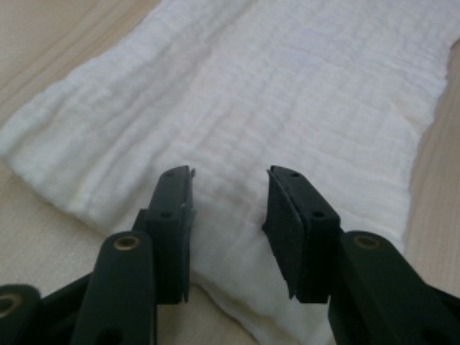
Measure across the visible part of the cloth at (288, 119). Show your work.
Actual size ≈ 14.6 cm
Opposite edges: (143, 22), (408, 200)
Size in the image = √((408 − 143)² + (200 − 22)²) = 319 px
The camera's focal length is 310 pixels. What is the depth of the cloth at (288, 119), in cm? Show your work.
Distance from the camera = focal length × actual size ÷ size in the image = 310 × 14.6 ÷ 319 = 14.2 cm
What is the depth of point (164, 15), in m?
0.150
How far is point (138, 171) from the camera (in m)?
0.095
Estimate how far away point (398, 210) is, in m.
0.133
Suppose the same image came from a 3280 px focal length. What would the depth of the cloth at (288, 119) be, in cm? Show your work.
Distance from the camera = focal length × actual size ÷ size in the image = 3280 × 14.6 ÷ 319 = 150.1 cm
